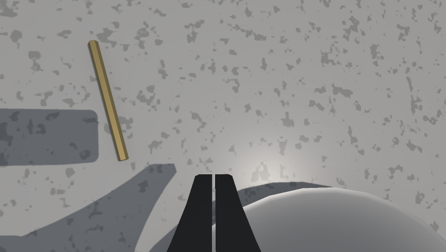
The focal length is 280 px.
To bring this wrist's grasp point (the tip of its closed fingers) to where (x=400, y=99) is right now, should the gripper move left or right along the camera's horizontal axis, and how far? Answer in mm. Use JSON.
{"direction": "right", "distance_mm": 116}

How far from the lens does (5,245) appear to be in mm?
128

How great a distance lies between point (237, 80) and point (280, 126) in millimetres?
36

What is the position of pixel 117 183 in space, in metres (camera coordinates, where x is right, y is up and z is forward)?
(-0.052, -0.028, 0.141)

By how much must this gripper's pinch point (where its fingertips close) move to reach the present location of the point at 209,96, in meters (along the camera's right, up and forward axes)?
(-0.004, 0.035, 0.051)

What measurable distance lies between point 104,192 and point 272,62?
0.378ft

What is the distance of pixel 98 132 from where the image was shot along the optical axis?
14.2 centimetres

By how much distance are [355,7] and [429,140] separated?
0.320 feet

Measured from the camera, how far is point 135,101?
0.485 ft

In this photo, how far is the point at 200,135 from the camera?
0.152 meters

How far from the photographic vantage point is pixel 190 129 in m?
0.152

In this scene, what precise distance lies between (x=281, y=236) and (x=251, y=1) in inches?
5.25

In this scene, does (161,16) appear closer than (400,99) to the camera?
Yes

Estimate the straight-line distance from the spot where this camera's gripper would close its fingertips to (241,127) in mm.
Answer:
57

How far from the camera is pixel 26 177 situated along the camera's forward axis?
13.4 centimetres

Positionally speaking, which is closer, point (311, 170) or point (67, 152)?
point (67, 152)

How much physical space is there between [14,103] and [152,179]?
2.97 inches

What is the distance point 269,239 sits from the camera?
0.139 m

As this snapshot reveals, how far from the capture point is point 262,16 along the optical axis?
0.554 feet

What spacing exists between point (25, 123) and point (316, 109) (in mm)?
154

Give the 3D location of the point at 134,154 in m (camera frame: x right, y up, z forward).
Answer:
(-0.045, -0.015, 0.145)

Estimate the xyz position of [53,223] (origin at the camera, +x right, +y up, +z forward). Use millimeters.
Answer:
(-80, -46, 133)

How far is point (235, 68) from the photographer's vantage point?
16.1cm
